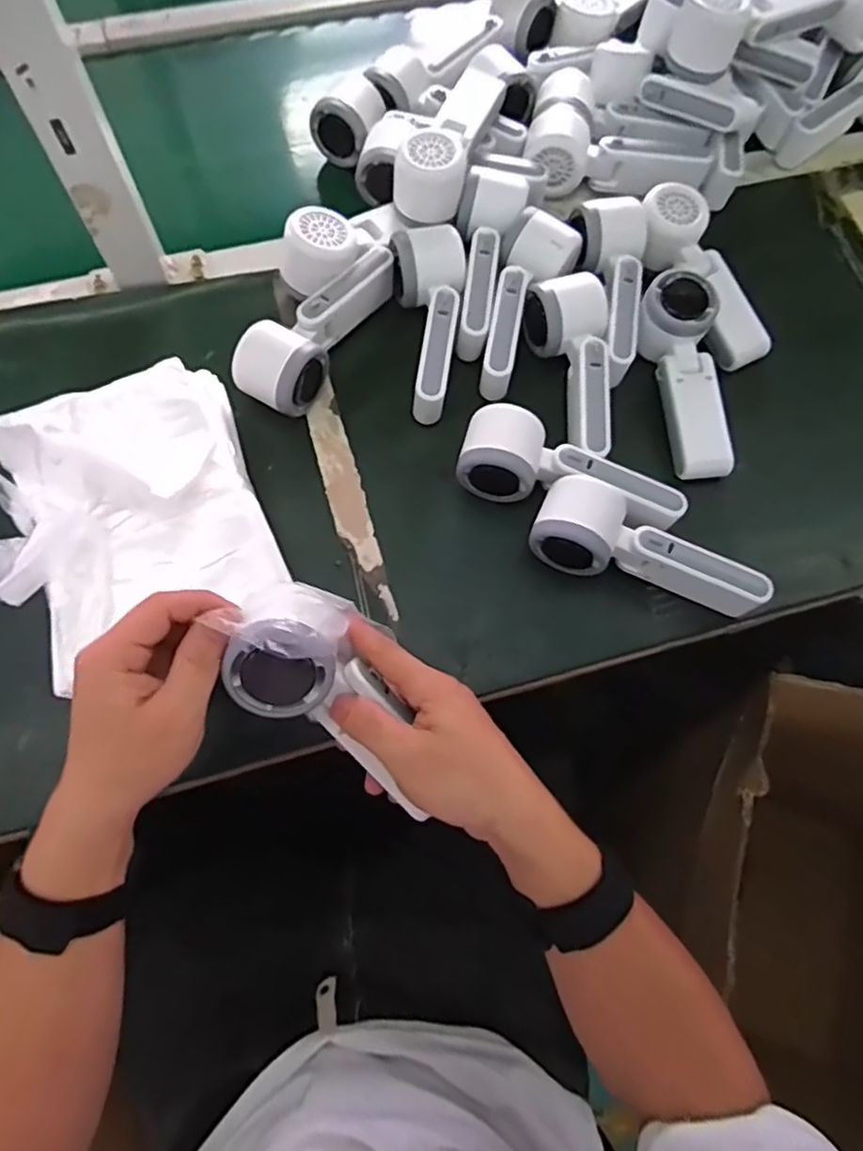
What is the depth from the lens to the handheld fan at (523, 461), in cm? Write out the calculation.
Opposite edges: (463, 440), (685, 513)
Physical span parallel to the image plane ≈ 17.5 cm
Span in the image = √((685 - 463)² + (513 - 440)²) = 234 px
Focal length ≈ 660 px
Distance from the camera = focal length · physical span / span in the image = 660 · 17.5 / 234 = 49.4 cm
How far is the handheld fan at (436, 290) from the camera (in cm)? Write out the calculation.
Opposite edges: (414, 227), (439, 420)
Physical span parallel to the image plane ≈ 15.7 cm
Span in the image = √((439 - 414)² + (420 - 227)²) = 195 px
Distance from the camera = focal length · physical span / span in the image = 660 · 15.7 / 195 = 53.1 cm
